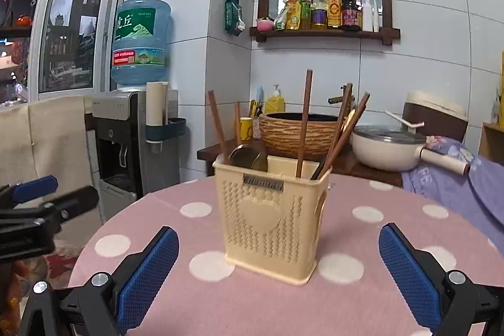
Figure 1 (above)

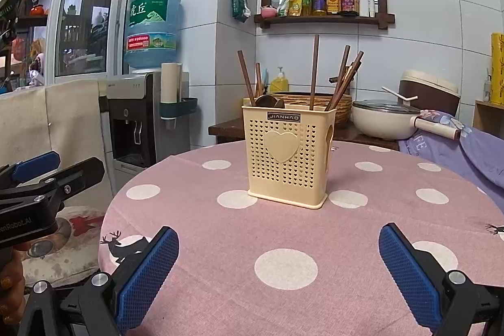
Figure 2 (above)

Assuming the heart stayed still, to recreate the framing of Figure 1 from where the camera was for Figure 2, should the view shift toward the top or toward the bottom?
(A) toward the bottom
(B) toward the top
(B) toward the top

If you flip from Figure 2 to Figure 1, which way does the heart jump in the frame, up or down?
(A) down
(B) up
(A) down

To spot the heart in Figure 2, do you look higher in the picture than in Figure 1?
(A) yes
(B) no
(A) yes

